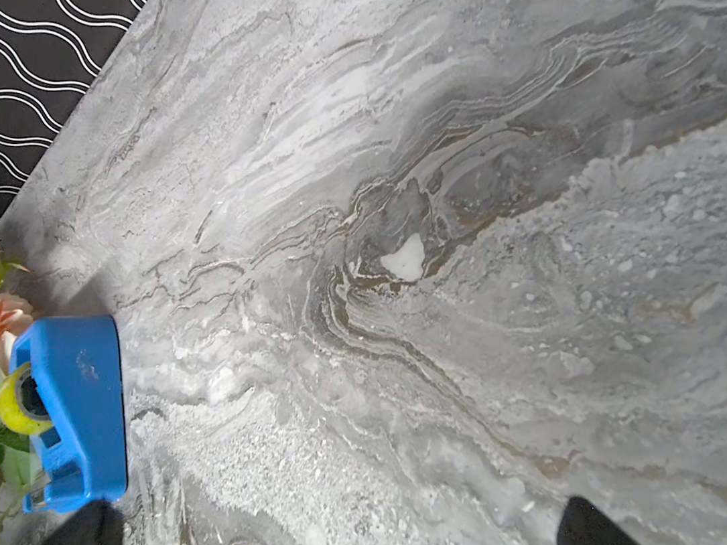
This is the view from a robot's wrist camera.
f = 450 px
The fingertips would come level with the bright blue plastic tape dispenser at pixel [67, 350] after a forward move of 7.1 in.
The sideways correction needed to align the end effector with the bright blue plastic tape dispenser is 7.2 in to the left.
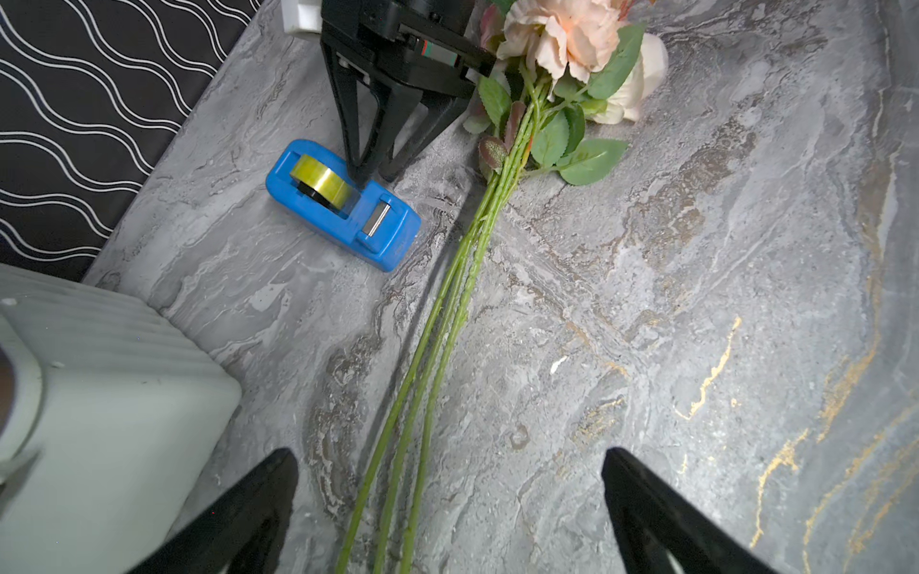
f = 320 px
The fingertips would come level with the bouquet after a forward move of 6.6 in.
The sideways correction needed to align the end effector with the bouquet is 3.1 in to the right.
